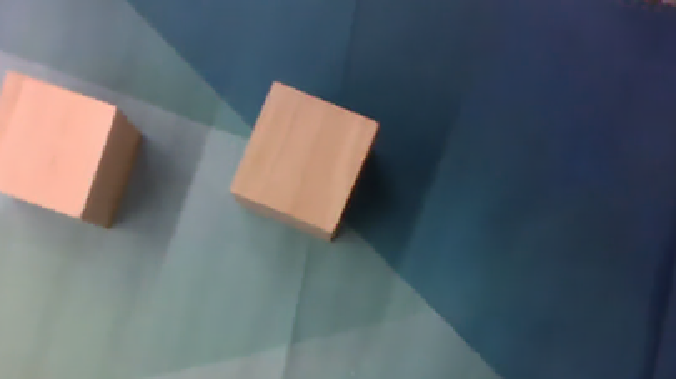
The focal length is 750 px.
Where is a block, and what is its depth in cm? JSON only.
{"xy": [310, 140], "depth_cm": 37.7}
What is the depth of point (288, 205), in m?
0.376
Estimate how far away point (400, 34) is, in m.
0.434
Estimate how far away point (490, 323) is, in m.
0.433
